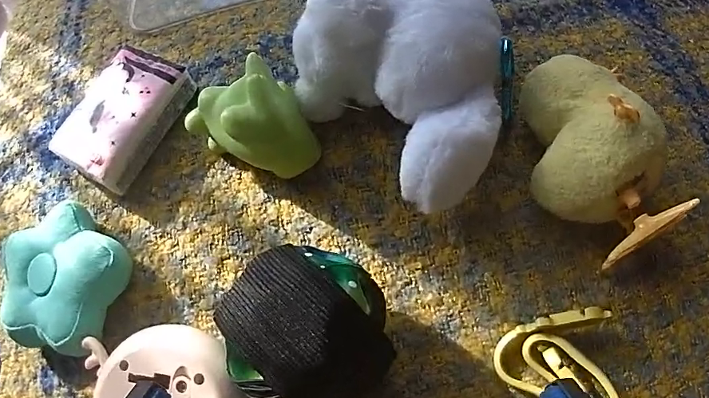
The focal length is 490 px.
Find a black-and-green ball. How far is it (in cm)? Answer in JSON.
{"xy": [304, 336], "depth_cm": 14.9}
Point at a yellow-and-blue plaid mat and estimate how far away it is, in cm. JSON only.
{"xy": [707, 117], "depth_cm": 19.8}
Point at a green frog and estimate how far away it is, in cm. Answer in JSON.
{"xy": [260, 125], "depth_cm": 19.2}
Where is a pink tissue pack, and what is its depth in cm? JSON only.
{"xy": [124, 121], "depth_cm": 21.9}
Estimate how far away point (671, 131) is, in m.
0.20
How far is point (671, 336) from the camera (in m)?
0.17
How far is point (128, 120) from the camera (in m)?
0.22
